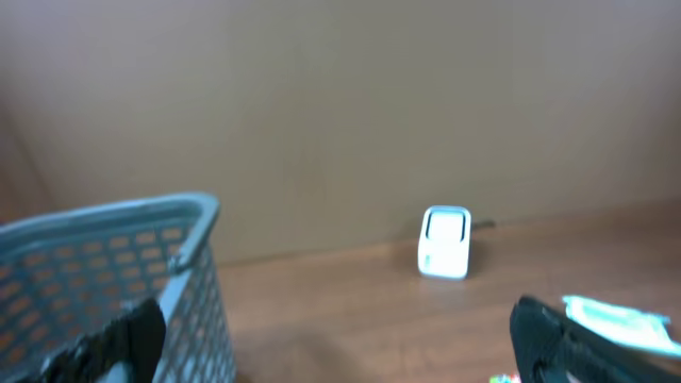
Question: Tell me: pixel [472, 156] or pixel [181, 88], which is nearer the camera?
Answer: pixel [181, 88]

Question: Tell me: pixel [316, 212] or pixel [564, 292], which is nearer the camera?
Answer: pixel [564, 292]

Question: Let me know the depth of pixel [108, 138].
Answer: 25.2in

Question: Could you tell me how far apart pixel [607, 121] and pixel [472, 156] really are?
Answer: 10.9in

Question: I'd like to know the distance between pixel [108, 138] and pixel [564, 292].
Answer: 33.6in

